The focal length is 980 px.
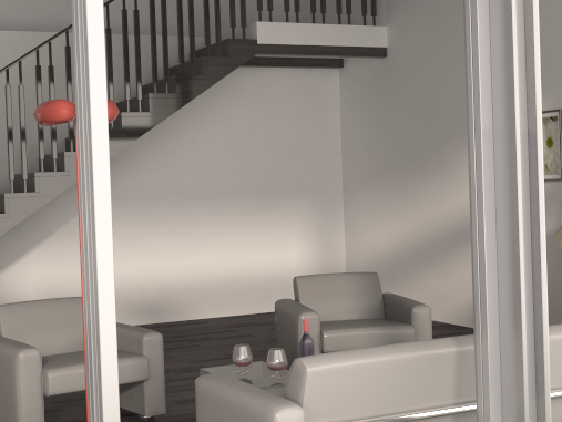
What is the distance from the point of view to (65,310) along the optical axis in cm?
628

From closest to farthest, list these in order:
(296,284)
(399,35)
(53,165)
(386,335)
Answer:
(386,335) < (296,284) < (53,165) < (399,35)

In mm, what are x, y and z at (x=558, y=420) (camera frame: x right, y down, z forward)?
(1282, 971, 4626)

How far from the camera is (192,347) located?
8609 mm

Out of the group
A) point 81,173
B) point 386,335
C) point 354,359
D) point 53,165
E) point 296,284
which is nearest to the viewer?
point 81,173

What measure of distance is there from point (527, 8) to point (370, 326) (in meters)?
3.37

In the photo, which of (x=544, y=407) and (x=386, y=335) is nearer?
(x=544, y=407)

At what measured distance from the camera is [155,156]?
10182 mm

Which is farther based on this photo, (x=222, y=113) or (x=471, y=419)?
(x=222, y=113)

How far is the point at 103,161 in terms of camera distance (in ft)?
9.85

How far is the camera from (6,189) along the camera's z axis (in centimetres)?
948

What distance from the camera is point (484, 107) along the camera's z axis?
148 inches

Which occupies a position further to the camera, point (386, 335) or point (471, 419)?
point (386, 335)

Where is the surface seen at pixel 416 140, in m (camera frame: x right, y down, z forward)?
(1.35, -0.71, 9.89)

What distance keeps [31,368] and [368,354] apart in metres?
2.27

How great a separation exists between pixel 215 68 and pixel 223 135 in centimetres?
126

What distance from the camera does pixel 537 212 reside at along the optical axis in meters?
3.73

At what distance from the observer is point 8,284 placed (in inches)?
374

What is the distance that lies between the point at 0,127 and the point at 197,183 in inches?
84.3

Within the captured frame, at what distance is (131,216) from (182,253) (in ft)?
2.25

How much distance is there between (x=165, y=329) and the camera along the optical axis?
383 inches

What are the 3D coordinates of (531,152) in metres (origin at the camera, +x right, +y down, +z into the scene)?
(0.94, -0.22, 3.74)

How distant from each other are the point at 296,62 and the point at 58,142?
2.79 m
